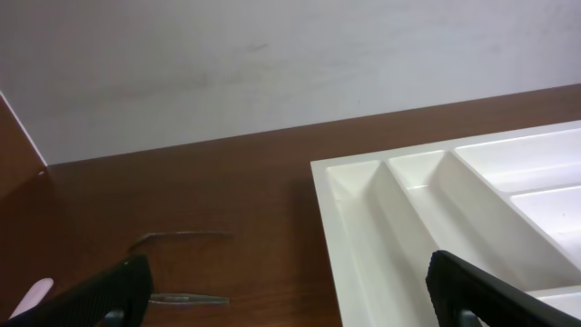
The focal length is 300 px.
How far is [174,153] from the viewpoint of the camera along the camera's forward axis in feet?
1.99

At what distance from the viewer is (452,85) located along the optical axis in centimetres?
59.4

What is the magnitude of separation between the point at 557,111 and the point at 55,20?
2.952 ft

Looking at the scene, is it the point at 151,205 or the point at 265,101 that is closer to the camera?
the point at 151,205

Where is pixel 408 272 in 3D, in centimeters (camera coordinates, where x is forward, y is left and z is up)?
(29.5, -11.7, -10.8)

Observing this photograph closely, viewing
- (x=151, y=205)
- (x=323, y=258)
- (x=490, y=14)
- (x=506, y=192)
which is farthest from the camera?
(x=490, y=14)

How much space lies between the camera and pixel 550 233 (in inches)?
11.96

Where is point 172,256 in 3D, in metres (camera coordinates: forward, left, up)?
(0.355, 0.144, -0.111)

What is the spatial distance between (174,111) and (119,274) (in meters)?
0.57

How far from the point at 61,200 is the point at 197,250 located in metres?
0.33

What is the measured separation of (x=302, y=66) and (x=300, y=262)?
384 millimetres

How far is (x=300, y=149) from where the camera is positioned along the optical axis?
0.54 m

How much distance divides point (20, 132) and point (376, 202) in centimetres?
71.1

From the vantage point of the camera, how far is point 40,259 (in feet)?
1.26

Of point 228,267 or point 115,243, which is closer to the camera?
point 228,267

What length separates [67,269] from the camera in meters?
0.36

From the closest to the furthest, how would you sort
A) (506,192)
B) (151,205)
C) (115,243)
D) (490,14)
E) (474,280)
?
1. (474,280)
2. (506,192)
3. (115,243)
4. (151,205)
5. (490,14)

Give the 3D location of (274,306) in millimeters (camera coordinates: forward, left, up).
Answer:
(281, 17, -136)

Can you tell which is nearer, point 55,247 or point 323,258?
point 323,258

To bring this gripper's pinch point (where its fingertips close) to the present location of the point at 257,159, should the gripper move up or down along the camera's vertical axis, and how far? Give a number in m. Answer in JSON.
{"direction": "up", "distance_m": 0.043}

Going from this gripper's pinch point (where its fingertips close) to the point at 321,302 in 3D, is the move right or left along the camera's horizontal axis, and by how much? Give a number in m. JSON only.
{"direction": "right", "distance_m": 0.029}

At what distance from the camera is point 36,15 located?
0.51m

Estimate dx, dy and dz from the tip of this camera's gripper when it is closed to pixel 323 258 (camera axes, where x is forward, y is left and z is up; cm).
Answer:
(22.7, -3.5, -6.9)

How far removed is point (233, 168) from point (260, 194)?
105mm

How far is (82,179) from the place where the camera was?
0.57 metres

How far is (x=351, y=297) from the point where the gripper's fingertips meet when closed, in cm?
14.9

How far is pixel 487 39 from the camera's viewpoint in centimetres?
55.6
